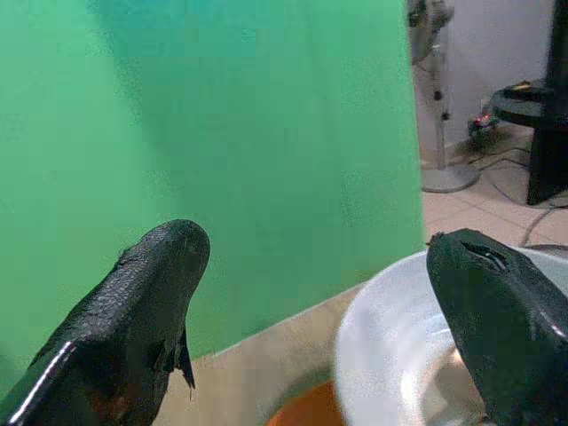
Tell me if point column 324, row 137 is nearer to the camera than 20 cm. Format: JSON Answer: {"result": false}
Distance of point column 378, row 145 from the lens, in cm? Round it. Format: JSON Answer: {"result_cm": 32}
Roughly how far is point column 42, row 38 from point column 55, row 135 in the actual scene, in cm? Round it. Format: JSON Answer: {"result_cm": 6}
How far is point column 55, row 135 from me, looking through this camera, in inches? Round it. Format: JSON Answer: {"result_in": 9}
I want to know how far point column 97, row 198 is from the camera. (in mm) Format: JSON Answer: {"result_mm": 254}
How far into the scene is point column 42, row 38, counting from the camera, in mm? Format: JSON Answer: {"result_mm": 213}
